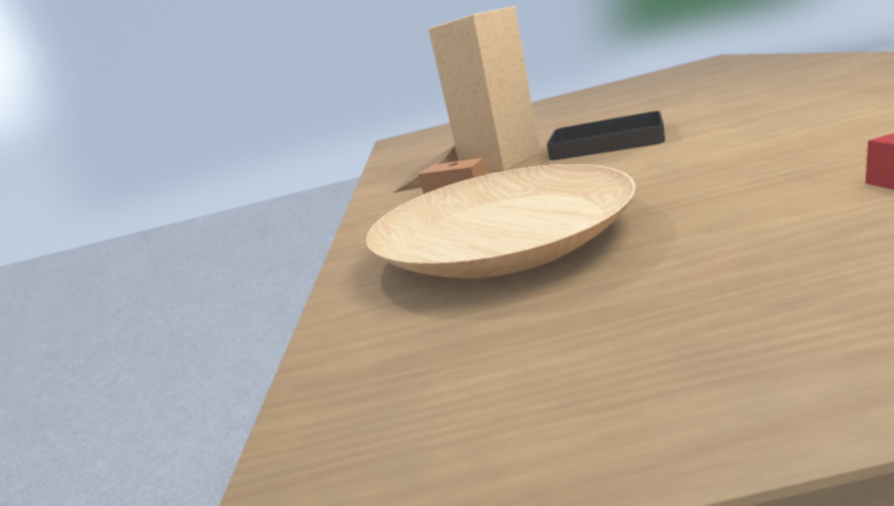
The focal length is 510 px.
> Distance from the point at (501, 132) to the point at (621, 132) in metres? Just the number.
0.170
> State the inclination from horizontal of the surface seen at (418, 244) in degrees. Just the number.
0
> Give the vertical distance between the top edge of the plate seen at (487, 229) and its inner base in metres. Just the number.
0.022
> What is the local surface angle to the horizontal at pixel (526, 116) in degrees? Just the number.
90
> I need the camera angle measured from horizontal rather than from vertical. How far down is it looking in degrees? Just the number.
21
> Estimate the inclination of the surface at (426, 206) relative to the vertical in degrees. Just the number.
45
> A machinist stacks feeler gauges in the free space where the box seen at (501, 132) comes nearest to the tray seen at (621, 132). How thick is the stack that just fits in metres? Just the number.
0.017
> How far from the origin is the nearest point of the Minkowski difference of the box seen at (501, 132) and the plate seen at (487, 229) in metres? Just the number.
0.121
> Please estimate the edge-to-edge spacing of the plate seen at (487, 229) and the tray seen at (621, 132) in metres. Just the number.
0.133
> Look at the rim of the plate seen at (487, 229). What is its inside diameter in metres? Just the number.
0.211
